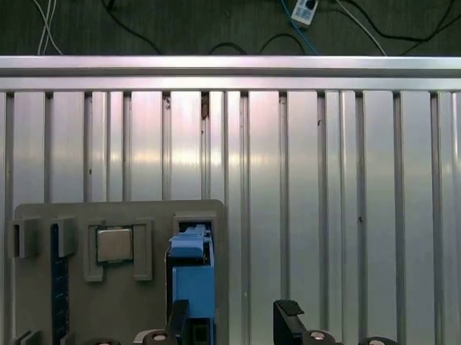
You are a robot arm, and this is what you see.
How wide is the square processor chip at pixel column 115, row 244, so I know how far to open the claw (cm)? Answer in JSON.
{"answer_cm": 3.3}
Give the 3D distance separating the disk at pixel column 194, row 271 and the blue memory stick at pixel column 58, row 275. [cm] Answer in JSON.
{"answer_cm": 19.1}
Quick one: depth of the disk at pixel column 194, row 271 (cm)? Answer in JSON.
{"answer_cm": 16.2}
